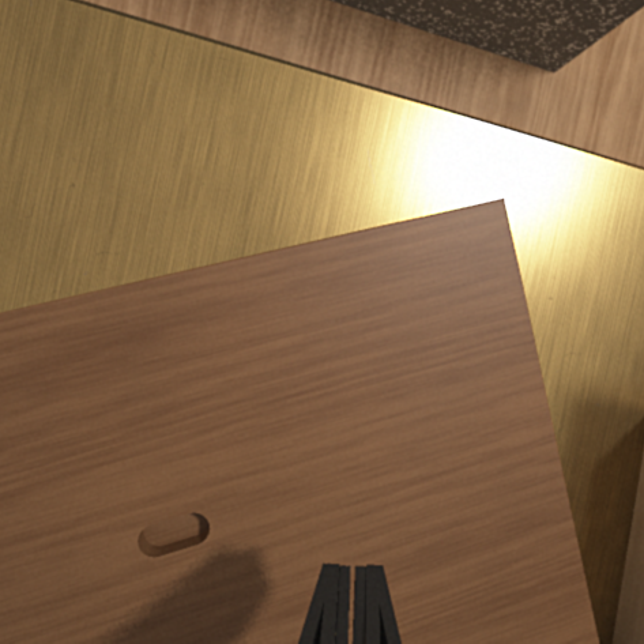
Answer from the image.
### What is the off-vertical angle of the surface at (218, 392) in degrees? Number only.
90

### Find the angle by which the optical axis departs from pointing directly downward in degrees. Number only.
7

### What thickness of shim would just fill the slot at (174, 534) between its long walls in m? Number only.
0.010

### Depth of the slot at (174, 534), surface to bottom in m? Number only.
0.007

